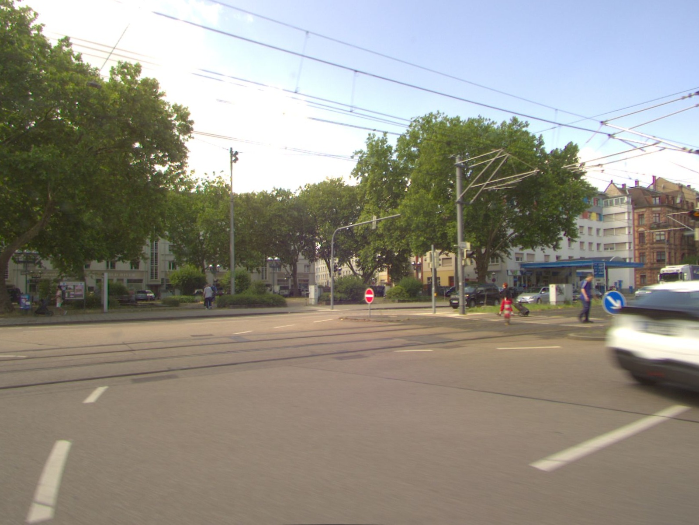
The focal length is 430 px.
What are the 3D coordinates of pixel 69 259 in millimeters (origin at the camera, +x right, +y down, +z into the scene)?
(-22008, -245, 32721)

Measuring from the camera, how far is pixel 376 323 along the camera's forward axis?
16.9 meters

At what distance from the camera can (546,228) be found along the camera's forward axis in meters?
47.5

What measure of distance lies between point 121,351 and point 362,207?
58471 millimetres

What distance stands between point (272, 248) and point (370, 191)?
2369 centimetres

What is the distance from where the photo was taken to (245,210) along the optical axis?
58006 millimetres

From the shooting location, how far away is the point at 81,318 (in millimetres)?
21288

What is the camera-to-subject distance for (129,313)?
2511 centimetres

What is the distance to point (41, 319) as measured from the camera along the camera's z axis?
20.7m

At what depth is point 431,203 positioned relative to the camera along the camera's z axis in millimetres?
45068

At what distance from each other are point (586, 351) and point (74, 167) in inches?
1062

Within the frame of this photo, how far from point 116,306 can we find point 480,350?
28.9 metres

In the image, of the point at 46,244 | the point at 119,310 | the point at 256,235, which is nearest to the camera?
the point at 119,310

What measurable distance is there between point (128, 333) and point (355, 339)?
7566 mm

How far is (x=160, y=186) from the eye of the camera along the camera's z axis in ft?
90.4

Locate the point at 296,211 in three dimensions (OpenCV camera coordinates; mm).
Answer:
(-8021, -7386, 64290)

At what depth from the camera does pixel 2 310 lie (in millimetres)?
25865

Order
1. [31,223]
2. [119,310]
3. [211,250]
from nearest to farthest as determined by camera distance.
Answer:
[119,310] → [31,223] → [211,250]

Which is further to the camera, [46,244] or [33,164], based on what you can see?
[46,244]

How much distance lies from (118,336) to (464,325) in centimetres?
1156

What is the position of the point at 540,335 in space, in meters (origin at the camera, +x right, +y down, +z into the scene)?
(5.38, 1.97, 12.33)

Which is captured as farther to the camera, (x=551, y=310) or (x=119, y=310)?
(x=119, y=310)

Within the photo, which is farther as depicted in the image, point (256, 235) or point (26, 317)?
point (256, 235)
